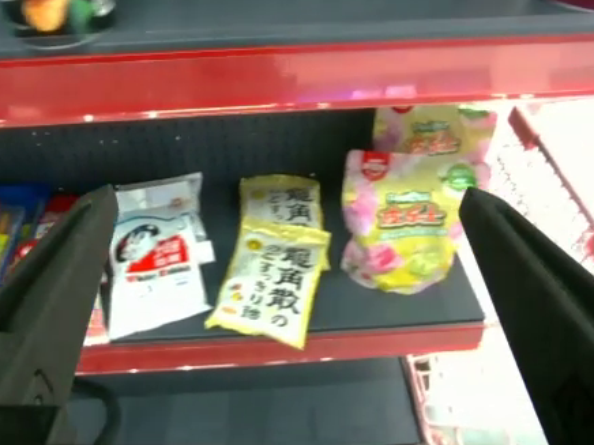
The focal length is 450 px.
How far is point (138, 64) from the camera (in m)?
0.28
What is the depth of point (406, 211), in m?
0.57
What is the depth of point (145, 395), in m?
0.94
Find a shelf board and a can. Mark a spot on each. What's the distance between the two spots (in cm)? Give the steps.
Shelf board: pixel (271, 40), depth ≈ 27.9 cm
Can: pixel (56, 3), depth ≈ 25.8 cm
Offset across the image ≈ 12.5 cm
Depth offset = 27.9 − 25.8 = 2.1 cm
Distance = √(offset across the image² + depth offset²) = √(12.5² + 2.1²) = 12.7 cm
